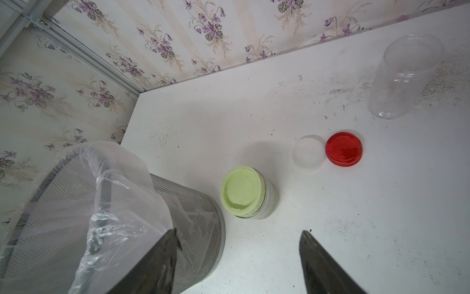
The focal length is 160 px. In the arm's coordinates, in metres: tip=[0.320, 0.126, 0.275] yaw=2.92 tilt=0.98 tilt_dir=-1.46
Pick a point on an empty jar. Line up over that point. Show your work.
Empty jar: pixel (404, 76)
Going straight down, the gripper lands at: (299, 233)
Gap right in the image ≈ 0.183 m
Gap up in the image ≈ 0.190 m
Image right, in the arm's axes = (cos(yaw), sin(yaw)) = (cos(2.92), sin(2.92)) = (-0.976, 0.220)
Image up, in the arm's axes = (-sin(yaw), cos(yaw)) = (-0.220, -0.976)
Move = gap right × image right + gap up × image up = 0.183 × (-0.976, 0.220) + 0.190 × (-0.220, -0.976) = (-0.220, -0.145) m
New position = tip + move = (0.320, 0.126) + (-0.220, -0.145) = (0.100, -0.019) m
Length of the move = √((-0.220)² + (-0.145)²) = 0.263 m
Lined up before moving (within 0.02 m)? 0.263 ≥ 0.02, so no
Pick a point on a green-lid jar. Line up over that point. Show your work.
Green-lid jar: pixel (248, 191)
Going straight down, the gripper lands at: (299, 233)
Gap right in the image ≈ -0.061 m
Gap up in the image ≈ 0.060 m
Image right, in the arm's axes = (cos(yaw), sin(yaw)) = (cos(2.92), sin(2.92)) = (-0.976, 0.220)
Image up, in the arm's axes = (-sin(yaw), cos(yaw)) = (-0.220, -0.976)
Move = gap right × image right + gap up × image up = -0.061 × (-0.976, 0.220) + 0.060 × (-0.220, -0.976) = (0.046, -0.072) m
New position = tip + move = (0.320, 0.126) + (0.046, -0.072) = (0.366, 0.054) m
Length of the move = √(0.046² + (-0.072)²) = 0.085 m
Lined up before moving (within 0.02 m)? 0.085 ≥ 0.02, so no
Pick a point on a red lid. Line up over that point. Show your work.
Red lid: pixel (344, 149)
Going straight down, the gripper lands at: (299, 233)
Gap right in the image ≈ 0.105 m
Gap up in the image ≈ 0.139 m
Image right, in the arm's axes = (cos(yaw), sin(yaw)) = (cos(2.92), sin(2.92)) = (-0.976, 0.220)
Image up, in the arm's axes = (-sin(yaw), cos(yaw)) = (-0.220, -0.976)
Move = gap right × image right + gap up × image up = 0.105 × (-0.976, 0.220) + 0.139 × (-0.220, -0.976) = (-0.133, -0.113) m
New position = tip + move = (0.320, 0.126) + (-0.133, -0.113) = (0.187, 0.013) m
Length of the move = √((-0.133)² + (-0.113)²) = 0.175 m
Lined up before moving (within 0.02 m)? 0.175 ≥ 0.02, so no
